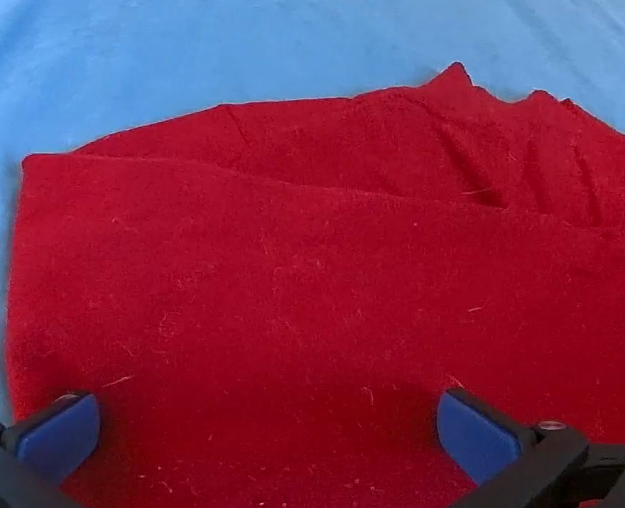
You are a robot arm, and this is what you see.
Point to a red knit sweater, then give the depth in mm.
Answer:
(346, 279), 169 mm
